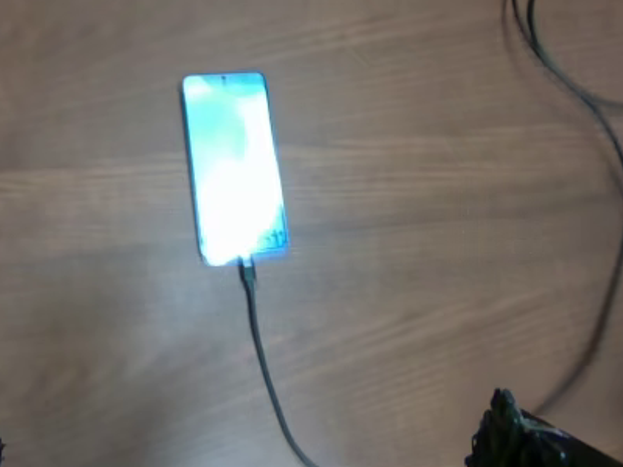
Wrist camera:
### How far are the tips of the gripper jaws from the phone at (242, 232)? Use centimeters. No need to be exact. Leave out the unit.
34

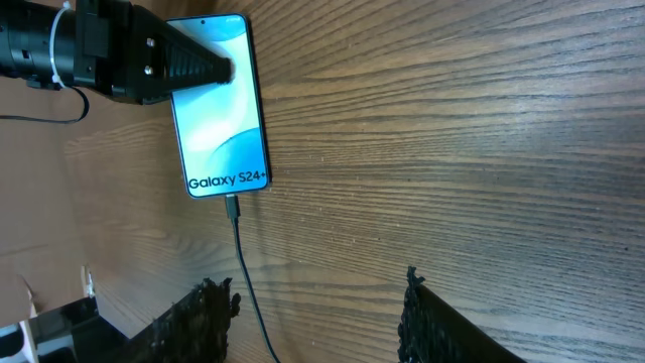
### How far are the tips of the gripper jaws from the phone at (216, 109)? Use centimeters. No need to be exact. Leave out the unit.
24

